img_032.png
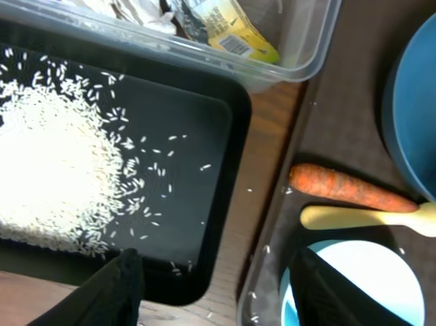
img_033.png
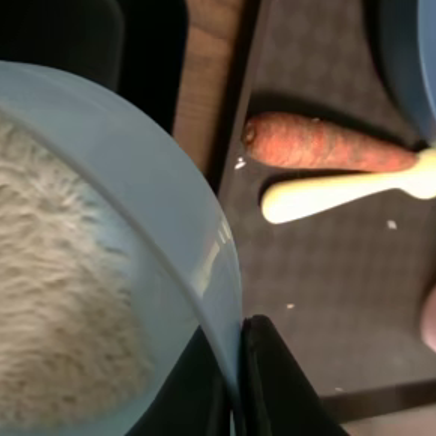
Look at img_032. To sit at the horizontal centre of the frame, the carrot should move left.
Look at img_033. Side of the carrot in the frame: right.
